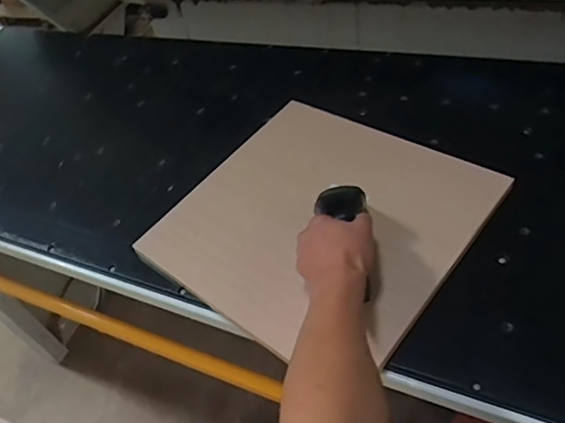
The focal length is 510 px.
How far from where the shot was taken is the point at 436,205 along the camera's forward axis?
2.256 feet

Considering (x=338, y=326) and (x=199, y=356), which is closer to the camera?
(x=338, y=326)

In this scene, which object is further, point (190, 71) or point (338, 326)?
point (190, 71)

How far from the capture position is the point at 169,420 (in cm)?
153.8

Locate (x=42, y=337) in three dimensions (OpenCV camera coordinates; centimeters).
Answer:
(-79.3, 41.7, 163.0)

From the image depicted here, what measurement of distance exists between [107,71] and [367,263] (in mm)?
818

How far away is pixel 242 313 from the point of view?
2.039 feet

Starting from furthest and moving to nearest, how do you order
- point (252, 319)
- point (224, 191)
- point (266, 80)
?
point (266, 80) → point (224, 191) → point (252, 319)

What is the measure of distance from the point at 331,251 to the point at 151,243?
28.5 centimetres

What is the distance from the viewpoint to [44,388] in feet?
5.537

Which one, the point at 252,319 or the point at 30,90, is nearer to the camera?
the point at 252,319

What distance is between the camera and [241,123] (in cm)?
91.0

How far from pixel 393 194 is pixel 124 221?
412 mm

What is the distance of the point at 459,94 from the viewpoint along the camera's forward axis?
85.6 cm

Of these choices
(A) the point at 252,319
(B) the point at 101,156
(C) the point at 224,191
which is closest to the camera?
(A) the point at 252,319

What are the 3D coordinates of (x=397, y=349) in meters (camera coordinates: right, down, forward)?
(0.128, 0.155, 0.578)

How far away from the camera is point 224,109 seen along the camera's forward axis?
927 millimetres

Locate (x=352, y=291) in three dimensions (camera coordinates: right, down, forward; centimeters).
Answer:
(6.9, 7.9, 50.6)

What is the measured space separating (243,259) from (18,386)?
144.5 cm

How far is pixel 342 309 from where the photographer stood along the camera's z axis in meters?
0.466

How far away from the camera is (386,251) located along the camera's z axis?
0.662 metres

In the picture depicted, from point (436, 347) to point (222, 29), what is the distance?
3.815 feet

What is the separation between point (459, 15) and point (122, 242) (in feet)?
2.910
